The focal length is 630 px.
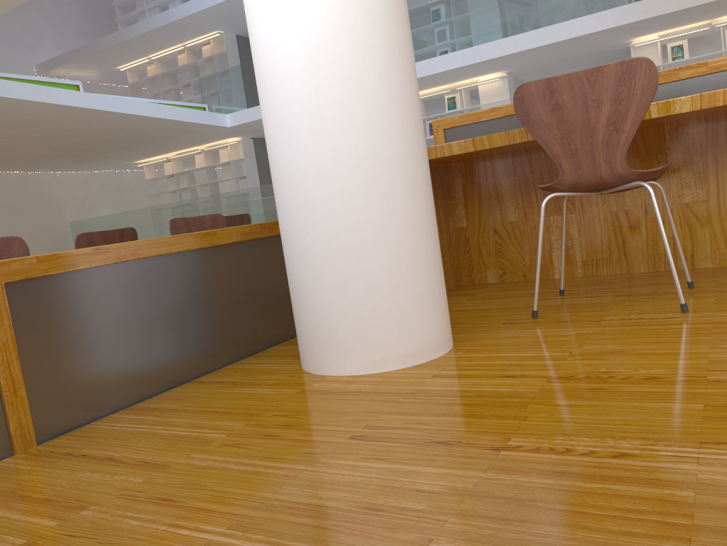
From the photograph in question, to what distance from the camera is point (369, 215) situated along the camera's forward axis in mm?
1525

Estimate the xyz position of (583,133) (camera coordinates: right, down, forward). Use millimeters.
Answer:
(622, -393, 1776)

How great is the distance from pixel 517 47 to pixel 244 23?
575 centimetres

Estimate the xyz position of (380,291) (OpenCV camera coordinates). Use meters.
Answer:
(0.04, 0.04, 1.54)

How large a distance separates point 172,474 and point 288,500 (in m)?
0.28

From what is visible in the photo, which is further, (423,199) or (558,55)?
(558,55)

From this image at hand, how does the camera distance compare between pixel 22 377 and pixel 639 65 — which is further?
pixel 639 65

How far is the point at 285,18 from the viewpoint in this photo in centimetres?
150

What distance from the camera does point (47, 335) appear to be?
4.68ft

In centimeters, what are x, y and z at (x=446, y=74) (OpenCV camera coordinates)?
(118, -284, 901)

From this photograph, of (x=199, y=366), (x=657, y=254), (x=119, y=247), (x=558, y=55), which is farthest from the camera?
(x=558, y=55)

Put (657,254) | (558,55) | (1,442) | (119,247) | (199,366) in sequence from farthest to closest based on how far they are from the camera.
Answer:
1. (558,55)
2. (657,254)
3. (199,366)
4. (119,247)
5. (1,442)

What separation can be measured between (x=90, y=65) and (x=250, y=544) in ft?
46.3

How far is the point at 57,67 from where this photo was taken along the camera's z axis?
12.8 m

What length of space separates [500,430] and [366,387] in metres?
0.44

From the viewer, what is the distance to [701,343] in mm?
1406

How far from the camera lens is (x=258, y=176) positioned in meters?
12.6

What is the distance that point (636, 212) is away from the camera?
246 centimetres

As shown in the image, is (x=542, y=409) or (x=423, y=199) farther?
(x=423, y=199)

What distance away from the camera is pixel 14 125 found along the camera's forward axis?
9.20 metres

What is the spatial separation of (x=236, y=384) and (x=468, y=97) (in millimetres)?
9273

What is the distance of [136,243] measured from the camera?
1.65m

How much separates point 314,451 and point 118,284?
2.58ft
